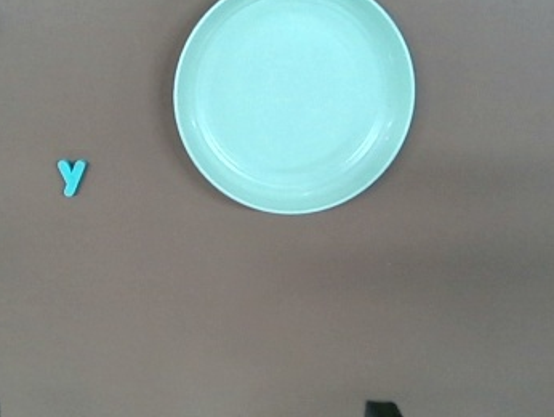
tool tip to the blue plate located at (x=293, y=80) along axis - 38 cm.
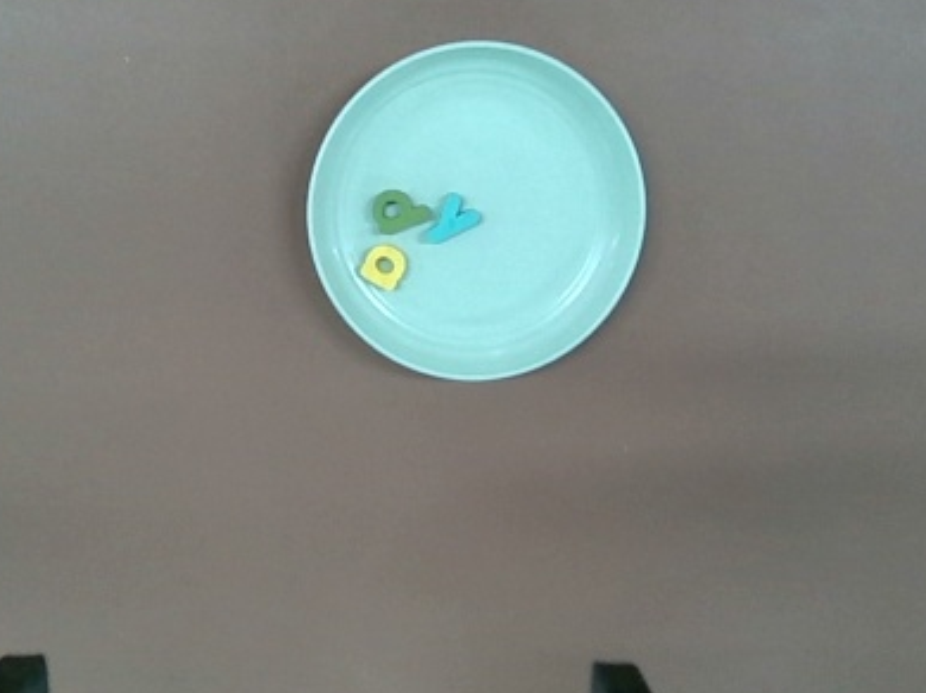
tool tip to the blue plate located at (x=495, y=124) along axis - 40 cm.
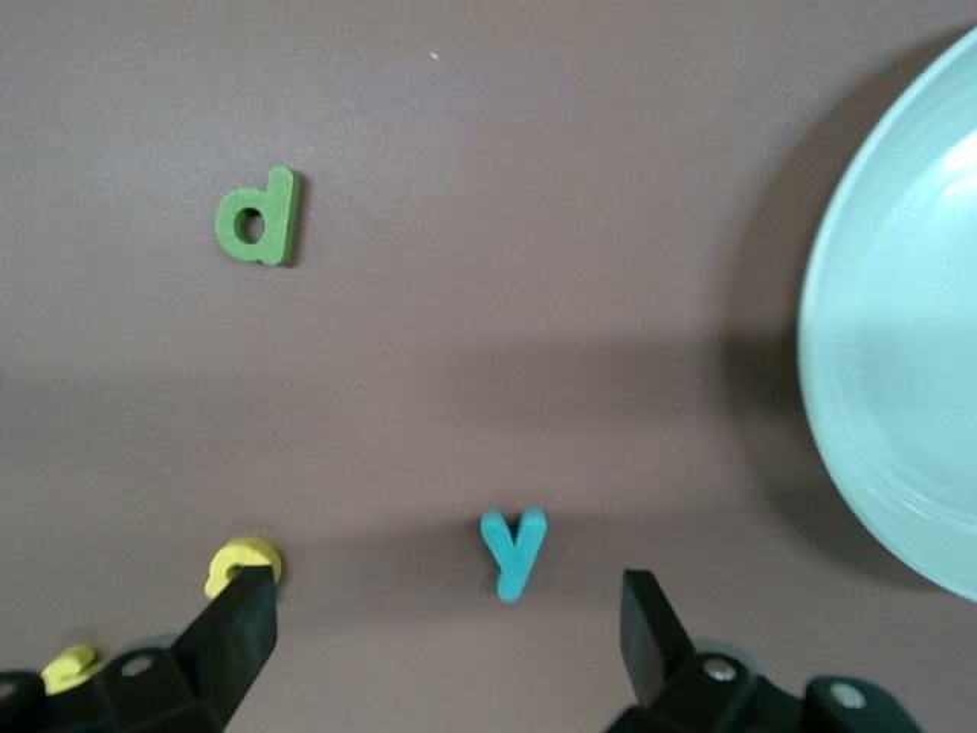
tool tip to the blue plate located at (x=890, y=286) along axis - 4 cm.
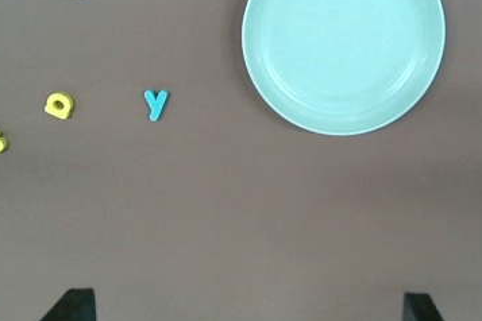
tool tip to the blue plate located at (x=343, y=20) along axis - 38 cm.
